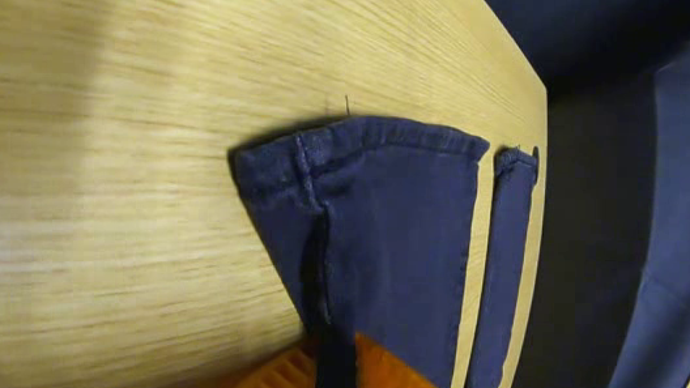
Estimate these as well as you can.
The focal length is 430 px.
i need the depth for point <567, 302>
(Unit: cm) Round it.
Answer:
59 cm.
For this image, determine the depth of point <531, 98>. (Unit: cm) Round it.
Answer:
47 cm.
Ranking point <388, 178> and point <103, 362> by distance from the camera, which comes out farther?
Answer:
Point <388, 178>.
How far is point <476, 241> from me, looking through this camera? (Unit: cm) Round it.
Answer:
29 cm.
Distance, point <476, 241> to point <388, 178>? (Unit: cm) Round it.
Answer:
15 cm.
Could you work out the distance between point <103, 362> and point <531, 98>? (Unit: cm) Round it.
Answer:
51 cm.
